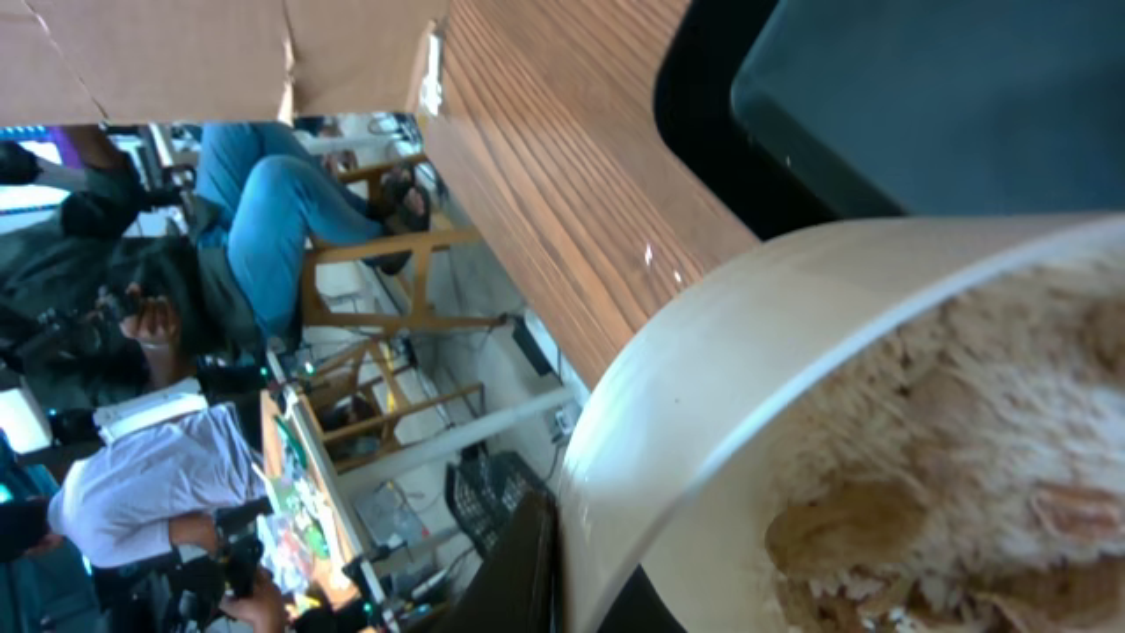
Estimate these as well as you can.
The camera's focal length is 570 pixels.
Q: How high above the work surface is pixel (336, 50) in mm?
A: 84 mm
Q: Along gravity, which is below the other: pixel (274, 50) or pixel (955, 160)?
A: pixel (955, 160)
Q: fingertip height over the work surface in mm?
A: 187 mm
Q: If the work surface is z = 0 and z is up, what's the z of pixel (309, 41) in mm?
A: 102 mm
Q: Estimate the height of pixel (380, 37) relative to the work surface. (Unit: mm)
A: 51 mm
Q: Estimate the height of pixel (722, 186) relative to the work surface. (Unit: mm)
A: 25 mm
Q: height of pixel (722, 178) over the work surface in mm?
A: 22 mm
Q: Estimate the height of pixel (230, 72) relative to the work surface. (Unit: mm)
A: 154 mm
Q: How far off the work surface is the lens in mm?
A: 233 mm
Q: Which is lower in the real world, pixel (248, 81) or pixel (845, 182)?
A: pixel (845, 182)
